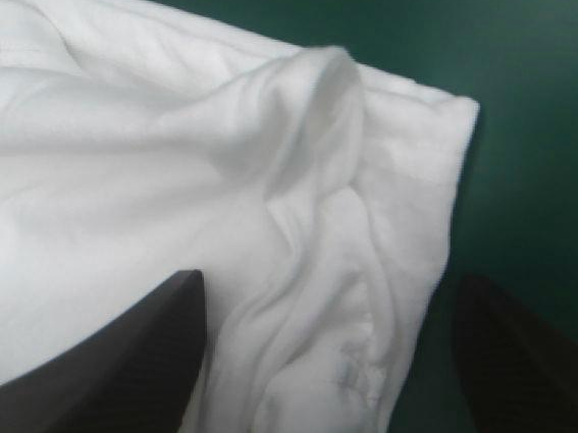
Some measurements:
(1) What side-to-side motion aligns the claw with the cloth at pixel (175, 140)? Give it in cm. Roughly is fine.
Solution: 4 cm to the left
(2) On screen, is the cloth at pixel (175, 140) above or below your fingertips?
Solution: above
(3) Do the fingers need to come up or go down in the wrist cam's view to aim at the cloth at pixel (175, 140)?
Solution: up
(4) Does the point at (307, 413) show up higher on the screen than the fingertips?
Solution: no
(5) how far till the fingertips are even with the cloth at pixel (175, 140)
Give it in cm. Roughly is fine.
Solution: ~2 cm
